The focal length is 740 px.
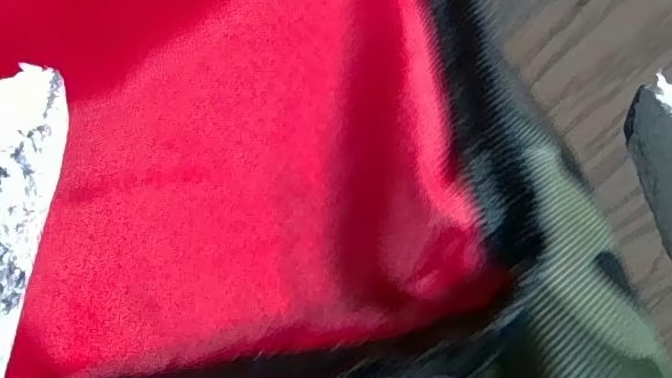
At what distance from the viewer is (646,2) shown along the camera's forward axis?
0.786 feet

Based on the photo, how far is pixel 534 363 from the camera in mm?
140

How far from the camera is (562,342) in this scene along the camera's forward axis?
0.482ft

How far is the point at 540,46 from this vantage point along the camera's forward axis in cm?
24.8

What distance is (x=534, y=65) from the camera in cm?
25.2

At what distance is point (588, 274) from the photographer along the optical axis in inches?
6.50

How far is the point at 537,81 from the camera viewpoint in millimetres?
256

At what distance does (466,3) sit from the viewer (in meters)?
0.139

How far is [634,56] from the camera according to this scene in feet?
0.828
